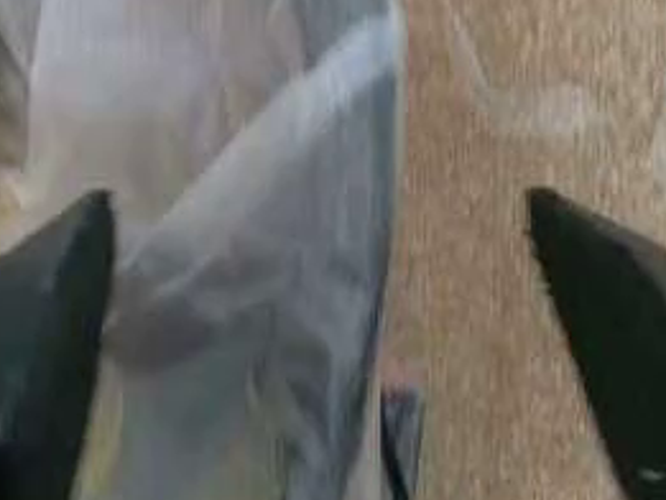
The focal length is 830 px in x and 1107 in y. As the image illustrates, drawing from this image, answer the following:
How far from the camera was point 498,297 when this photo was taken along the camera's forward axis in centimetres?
36.8

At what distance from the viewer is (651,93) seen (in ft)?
1.232

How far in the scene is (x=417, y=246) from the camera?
1.242 feet

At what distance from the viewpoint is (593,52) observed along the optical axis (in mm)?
384

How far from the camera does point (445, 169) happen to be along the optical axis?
38.3 centimetres

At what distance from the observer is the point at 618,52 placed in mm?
382

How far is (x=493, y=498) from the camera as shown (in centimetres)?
34.8
